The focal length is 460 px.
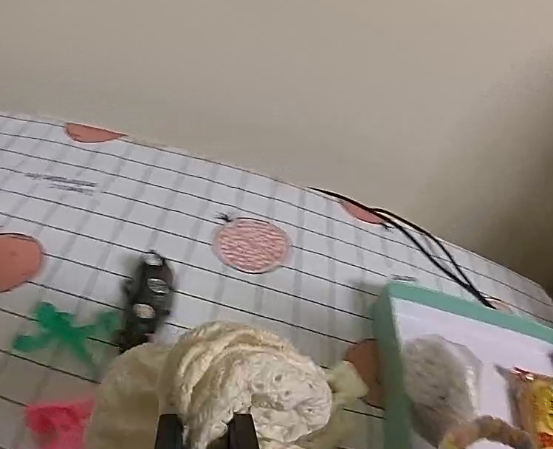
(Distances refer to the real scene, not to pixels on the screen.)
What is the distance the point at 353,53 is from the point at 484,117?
0.536 feet

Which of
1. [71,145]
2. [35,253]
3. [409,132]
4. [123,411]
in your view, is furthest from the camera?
[409,132]

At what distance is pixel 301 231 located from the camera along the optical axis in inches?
16.06

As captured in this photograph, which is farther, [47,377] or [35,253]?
[35,253]

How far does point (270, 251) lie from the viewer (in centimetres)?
37.3

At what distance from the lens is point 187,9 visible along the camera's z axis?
0.434 m

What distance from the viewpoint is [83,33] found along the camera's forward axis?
44.7 centimetres

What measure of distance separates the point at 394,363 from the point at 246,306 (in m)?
0.111

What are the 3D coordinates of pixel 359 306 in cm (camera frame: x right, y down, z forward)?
(6.7, 6.4, 35.6)

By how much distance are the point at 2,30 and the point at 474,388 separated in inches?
23.16

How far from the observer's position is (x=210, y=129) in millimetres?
513

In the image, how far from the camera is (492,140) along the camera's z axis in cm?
48.7

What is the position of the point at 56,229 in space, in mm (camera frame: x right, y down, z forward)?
(-166, -1, 318)

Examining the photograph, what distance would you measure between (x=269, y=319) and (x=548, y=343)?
11.41 inches

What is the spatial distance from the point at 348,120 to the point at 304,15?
0.416 ft

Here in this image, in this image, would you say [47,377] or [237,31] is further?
[237,31]

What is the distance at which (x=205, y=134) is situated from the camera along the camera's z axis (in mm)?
516

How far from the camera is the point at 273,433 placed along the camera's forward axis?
120mm

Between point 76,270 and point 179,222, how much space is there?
0.099 meters

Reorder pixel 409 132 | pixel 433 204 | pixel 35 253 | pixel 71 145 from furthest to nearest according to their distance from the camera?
pixel 433 204 > pixel 409 132 > pixel 71 145 > pixel 35 253

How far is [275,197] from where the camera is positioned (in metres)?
0.435

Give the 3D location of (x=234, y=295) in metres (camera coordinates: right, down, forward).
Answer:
(-0.030, 0.050, 0.322)

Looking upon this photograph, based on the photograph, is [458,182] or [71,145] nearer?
[71,145]
